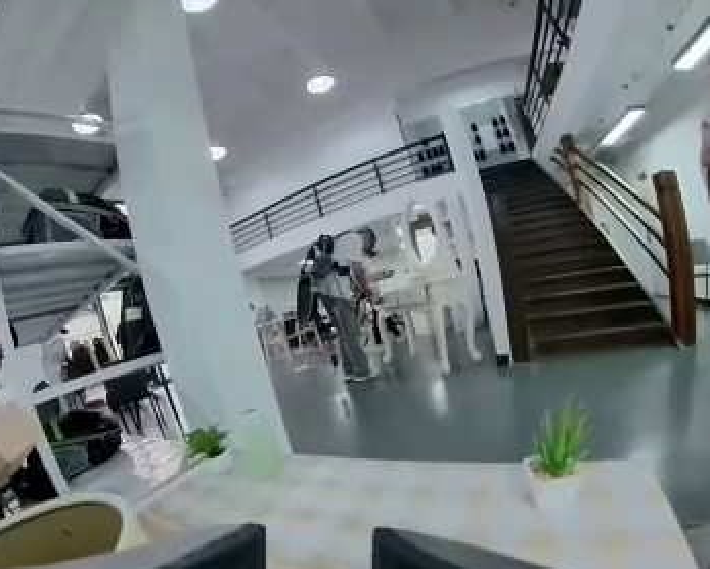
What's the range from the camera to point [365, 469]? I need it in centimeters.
Maybe 42.5cm.
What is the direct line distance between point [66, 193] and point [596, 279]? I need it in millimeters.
Around 3715mm, point to point.
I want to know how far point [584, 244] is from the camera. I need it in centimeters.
314.7cm from the camera.
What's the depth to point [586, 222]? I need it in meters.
I'd say 3.501m.
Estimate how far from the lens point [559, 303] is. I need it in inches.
Point [559, 303] sits about 102.0in away.
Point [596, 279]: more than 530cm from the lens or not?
No.
